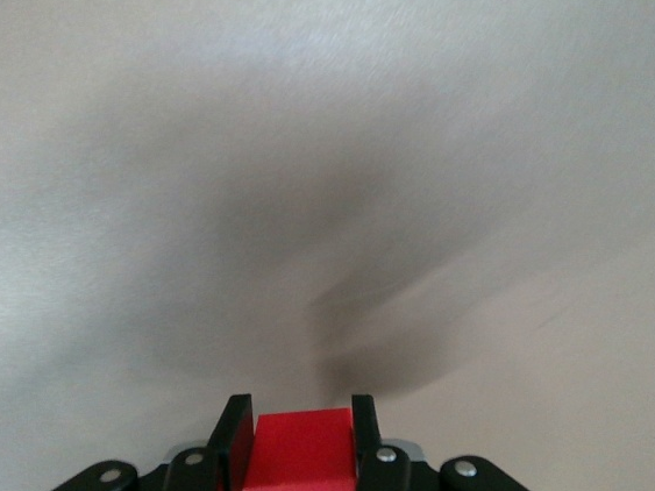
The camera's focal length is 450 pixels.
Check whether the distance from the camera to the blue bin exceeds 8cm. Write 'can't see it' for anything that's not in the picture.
can't see it
